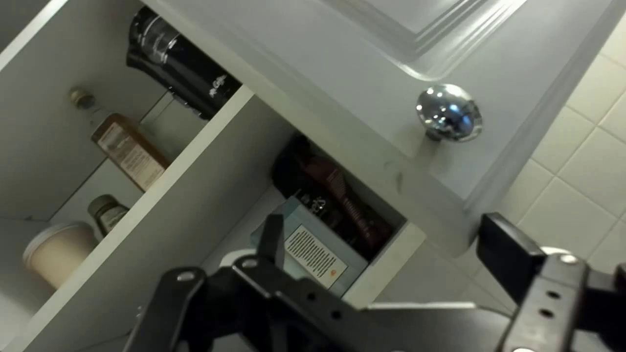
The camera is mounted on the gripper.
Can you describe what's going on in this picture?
A gripper with dark fingers is in front of an open white cabinet, seen at a tilted angle. The shelves hold bottles, a jar, a cup-shaped container and a bluish-grey box with a printed label. The open door has a shiny round knob, and pale tiles are visible beyond it.
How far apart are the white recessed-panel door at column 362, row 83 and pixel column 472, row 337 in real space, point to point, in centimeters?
14.6cm.
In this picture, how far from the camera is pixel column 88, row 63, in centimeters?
52.4cm.
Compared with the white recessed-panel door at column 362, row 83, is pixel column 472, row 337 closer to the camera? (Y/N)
Y.
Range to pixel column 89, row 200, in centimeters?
66.8cm.
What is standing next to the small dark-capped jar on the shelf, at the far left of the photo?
A pale cup-shaped container is next to the small dark-capped jar.
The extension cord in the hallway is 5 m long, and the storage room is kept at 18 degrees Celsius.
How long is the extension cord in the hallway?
5 m long
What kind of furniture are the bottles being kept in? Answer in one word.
Cabinet
